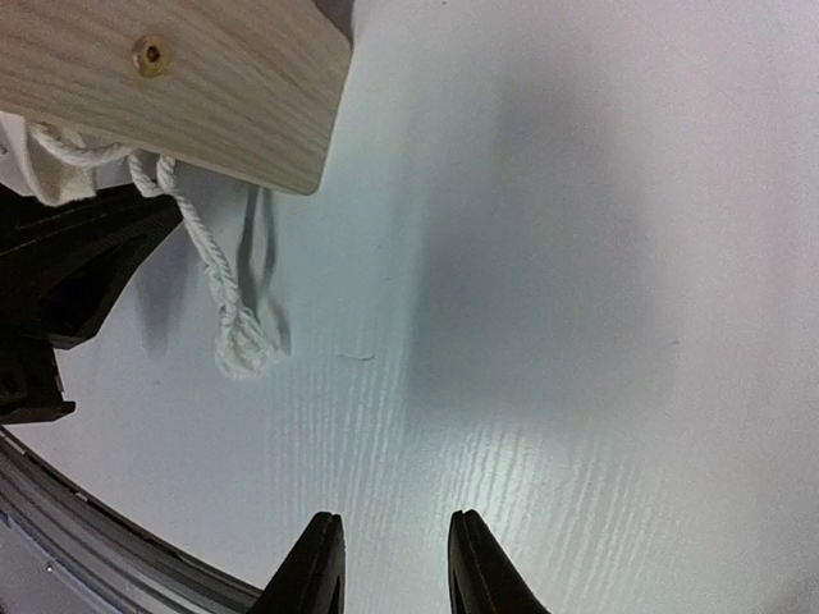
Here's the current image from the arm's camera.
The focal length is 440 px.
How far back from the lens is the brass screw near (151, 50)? roughly 8.9 cm
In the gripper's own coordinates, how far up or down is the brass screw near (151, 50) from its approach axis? up by 10.9 cm
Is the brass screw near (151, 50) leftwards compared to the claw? yes
